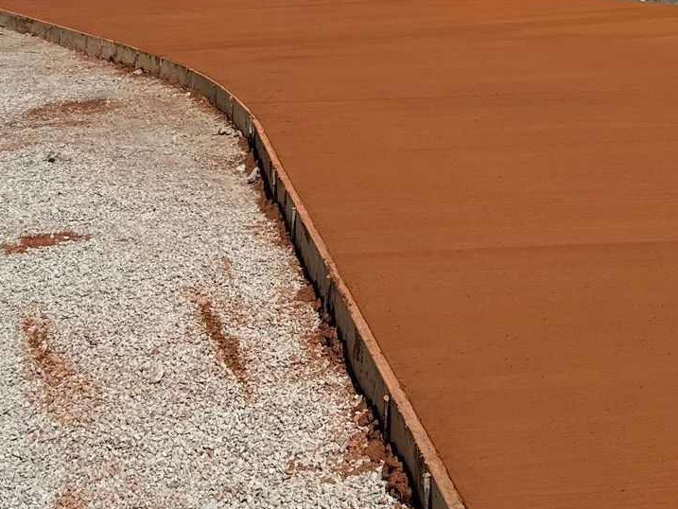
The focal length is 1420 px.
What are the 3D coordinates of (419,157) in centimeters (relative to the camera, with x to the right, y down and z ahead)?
(48, -58, 839)

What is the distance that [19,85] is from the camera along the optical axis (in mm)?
12287

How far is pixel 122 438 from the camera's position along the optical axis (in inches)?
196

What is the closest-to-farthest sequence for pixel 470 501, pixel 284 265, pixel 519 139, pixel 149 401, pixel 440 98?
pixel 470 501 < pixel 149 401 < pixel 284 265 < pixel 519 139 < pixel 440 98

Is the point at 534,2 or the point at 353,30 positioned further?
the point at 534,2

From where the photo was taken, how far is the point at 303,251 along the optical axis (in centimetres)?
686

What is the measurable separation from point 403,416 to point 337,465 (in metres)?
0.30

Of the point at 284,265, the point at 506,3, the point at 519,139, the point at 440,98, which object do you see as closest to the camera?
the point at 284,265

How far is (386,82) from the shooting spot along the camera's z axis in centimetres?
1128

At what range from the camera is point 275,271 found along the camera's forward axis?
6818mm

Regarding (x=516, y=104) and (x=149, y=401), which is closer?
(x=149, y=401)

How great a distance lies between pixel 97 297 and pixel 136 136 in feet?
11.7

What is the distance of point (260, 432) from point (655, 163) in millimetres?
3888

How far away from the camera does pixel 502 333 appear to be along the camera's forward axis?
5309mm

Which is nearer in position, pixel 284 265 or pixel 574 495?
pixel 574 495

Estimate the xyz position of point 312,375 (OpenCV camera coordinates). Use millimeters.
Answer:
(-101, 463, 5476)

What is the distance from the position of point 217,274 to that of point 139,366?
122 cm

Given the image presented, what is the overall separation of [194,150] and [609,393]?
203 inches

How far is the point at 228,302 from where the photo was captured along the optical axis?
6.39 metres

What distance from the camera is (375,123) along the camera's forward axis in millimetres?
9508

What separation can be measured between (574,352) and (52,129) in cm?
608

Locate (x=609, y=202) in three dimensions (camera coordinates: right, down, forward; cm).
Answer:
(138, -26, 718)

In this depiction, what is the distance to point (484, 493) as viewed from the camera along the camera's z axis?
4039mm
